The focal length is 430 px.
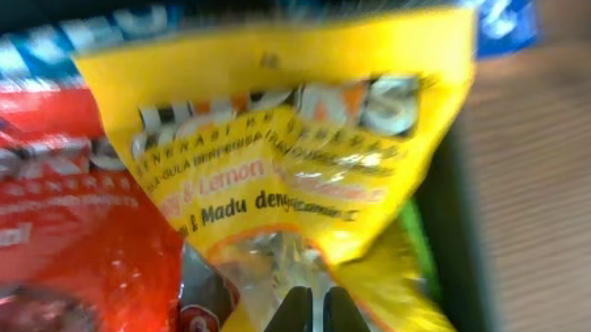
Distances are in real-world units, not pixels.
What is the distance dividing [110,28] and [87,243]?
0.230 feet

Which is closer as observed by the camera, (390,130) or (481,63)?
(390,130)

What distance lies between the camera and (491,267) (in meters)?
0.203

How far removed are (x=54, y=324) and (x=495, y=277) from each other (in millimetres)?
184

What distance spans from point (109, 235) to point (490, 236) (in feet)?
0.551

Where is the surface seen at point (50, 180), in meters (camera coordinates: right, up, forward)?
(-0.071, -0.004, 0.128)

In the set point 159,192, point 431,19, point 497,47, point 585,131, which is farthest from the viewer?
point 585,131

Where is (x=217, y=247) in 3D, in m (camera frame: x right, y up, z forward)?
(-0.021, -0.022, 0.117)

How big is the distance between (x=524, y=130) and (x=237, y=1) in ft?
0.499

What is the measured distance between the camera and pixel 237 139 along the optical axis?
0.388 ft

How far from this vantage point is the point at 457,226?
0.418 ft

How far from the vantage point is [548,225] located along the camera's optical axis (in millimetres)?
207

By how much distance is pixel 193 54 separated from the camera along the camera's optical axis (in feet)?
0.384

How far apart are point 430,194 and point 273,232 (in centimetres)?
5.7

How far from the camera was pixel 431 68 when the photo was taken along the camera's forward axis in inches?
4.29

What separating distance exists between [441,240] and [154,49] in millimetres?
106

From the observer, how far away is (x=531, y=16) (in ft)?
0.611

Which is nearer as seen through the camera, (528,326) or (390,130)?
(390,130)

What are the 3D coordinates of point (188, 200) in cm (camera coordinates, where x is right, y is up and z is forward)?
(-2.9, -0.9, 12.0)

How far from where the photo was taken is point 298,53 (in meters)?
0.112

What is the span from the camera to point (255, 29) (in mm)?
112

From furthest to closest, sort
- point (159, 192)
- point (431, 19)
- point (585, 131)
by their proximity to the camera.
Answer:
point (585, 131)
point (159, 192)
point (431, 19)

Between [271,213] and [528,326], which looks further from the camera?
[528,326]
